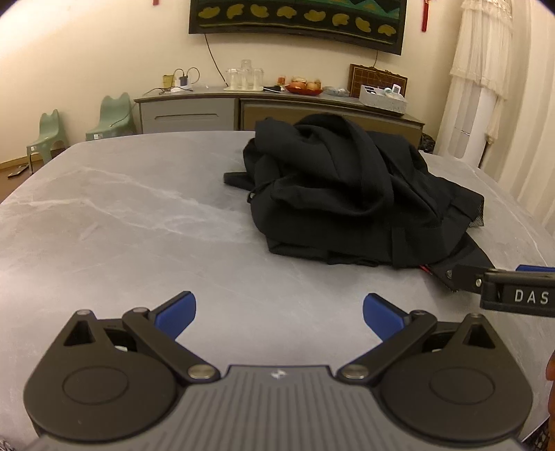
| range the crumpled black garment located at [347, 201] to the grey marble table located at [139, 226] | 25 centimetres. |
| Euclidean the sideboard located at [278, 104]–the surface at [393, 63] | 98 centimetres. |
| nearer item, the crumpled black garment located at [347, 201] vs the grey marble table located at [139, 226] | The crumpled black garment. |
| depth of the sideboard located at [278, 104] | 134 centimetres. |
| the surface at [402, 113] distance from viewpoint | 136 centimetres. |
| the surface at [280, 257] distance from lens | 27 centimetres. |
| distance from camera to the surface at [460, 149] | 146 centimetres. |
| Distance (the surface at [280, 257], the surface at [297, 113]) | 130 centimetres. |
